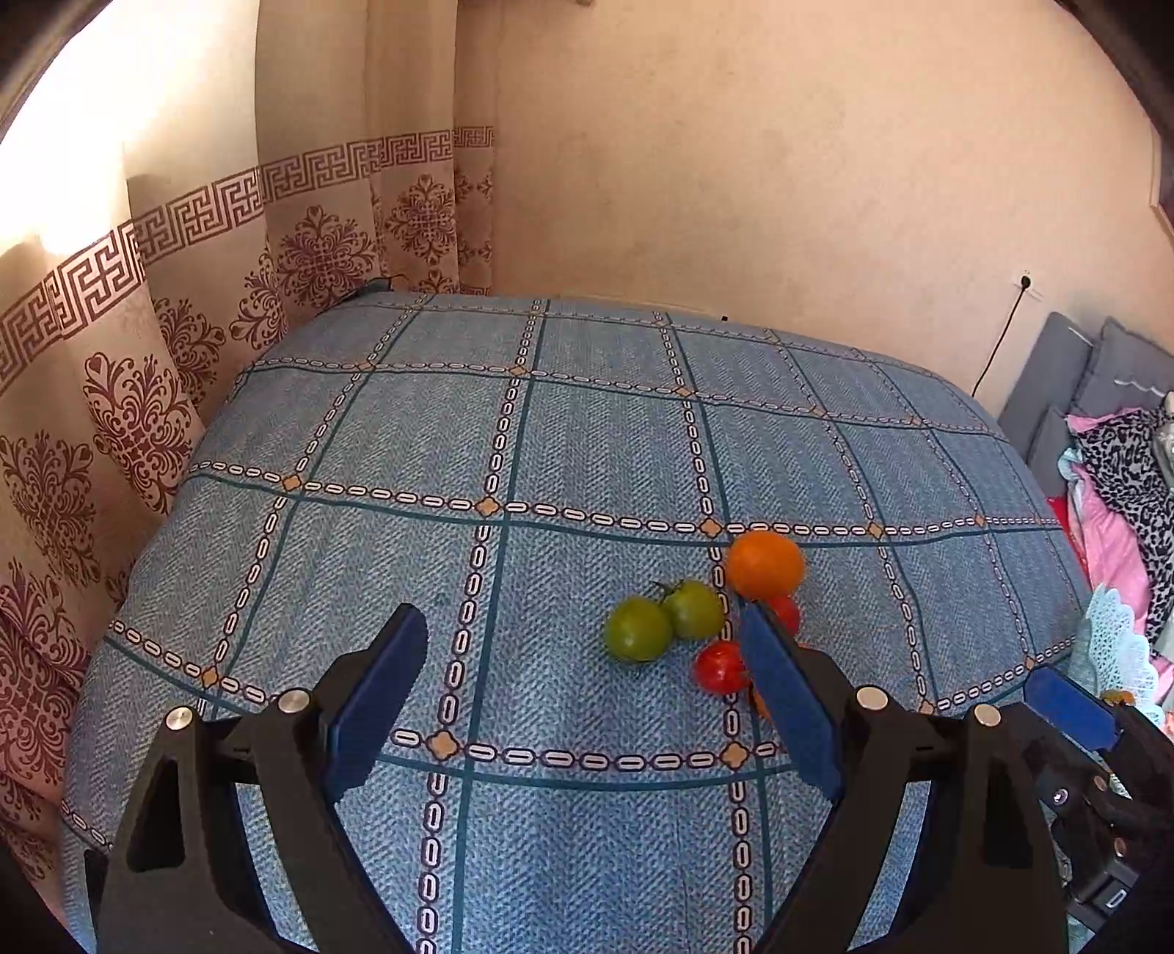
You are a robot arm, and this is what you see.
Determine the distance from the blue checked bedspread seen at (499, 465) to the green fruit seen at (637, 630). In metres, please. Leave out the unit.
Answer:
0.131
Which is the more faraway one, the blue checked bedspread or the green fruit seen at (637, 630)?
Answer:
blue checked bedspread
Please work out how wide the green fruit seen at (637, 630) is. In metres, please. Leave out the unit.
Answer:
0.029
